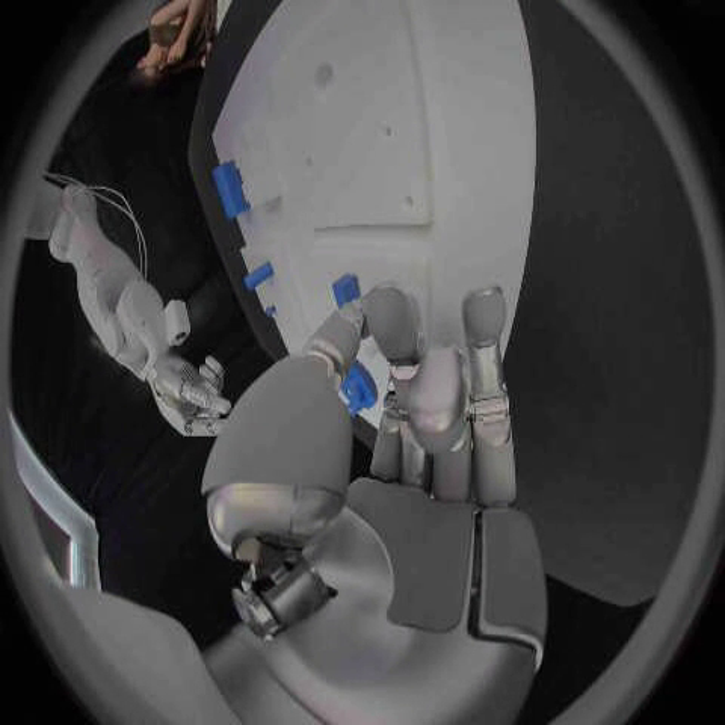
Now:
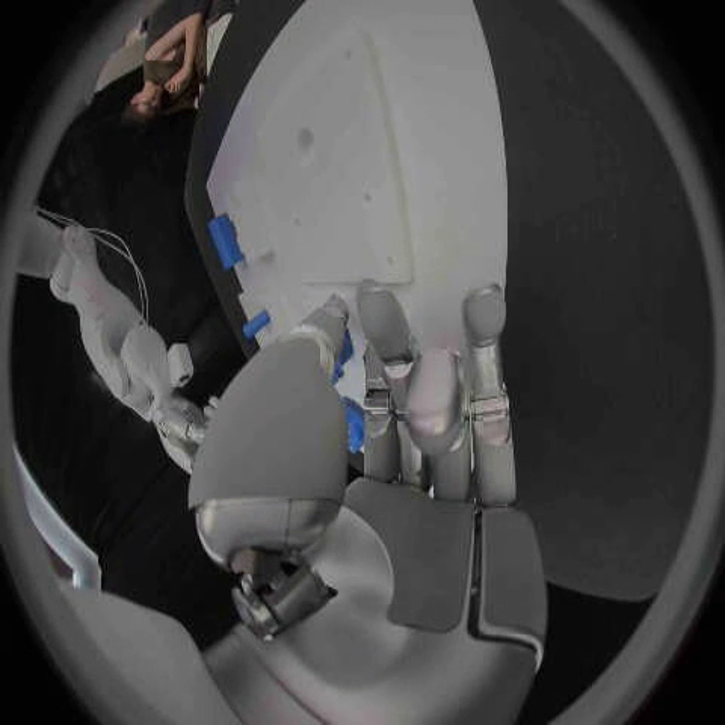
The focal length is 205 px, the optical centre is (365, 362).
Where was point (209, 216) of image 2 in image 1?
[213, 164]
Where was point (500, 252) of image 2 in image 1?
[528, 207]
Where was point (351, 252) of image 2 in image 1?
[366, 193]
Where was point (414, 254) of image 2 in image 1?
[436, 199]
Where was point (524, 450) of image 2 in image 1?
[532, 428]
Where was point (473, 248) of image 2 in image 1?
[500, 199]
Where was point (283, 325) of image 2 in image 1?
[286, 277]
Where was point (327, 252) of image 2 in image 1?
[339, 194]
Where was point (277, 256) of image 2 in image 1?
[284, 201]
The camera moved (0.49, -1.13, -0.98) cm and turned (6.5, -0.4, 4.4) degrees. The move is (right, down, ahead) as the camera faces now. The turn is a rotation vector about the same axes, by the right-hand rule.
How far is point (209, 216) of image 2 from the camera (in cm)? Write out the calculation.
In image 1: (213, 164)
Lens distortion: too large to triangulate
Estimated depth: about 29.6 cm
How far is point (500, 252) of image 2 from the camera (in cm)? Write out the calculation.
In image 1: (528, 207)
Lens distortion: too large to triangulate
Estimated depth: about 7.8 cm
